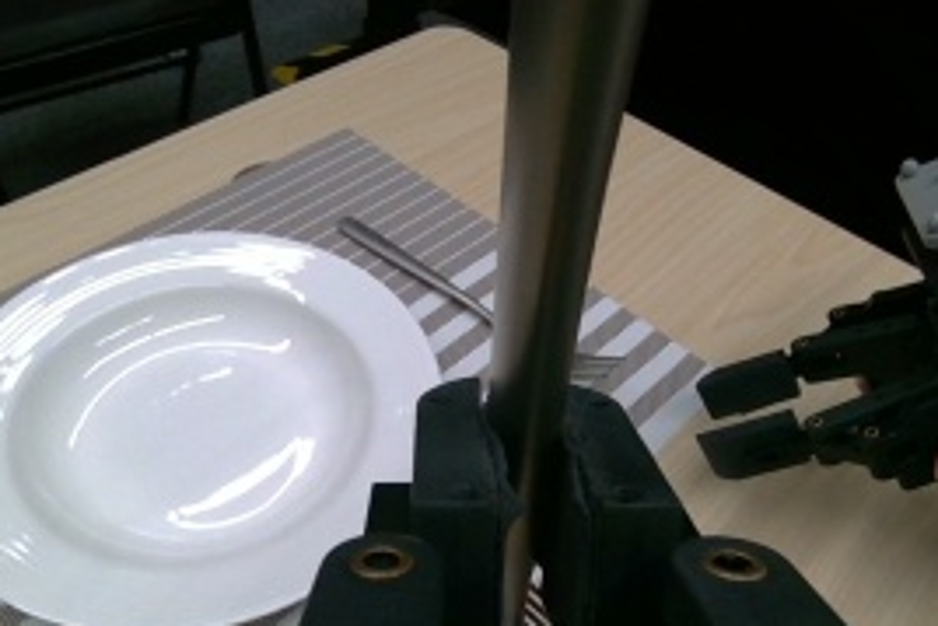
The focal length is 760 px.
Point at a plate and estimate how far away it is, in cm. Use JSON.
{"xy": [169, 417], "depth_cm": 34.5}
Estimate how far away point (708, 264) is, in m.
0.456
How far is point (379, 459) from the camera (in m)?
0.317
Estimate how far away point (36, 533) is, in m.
0.286
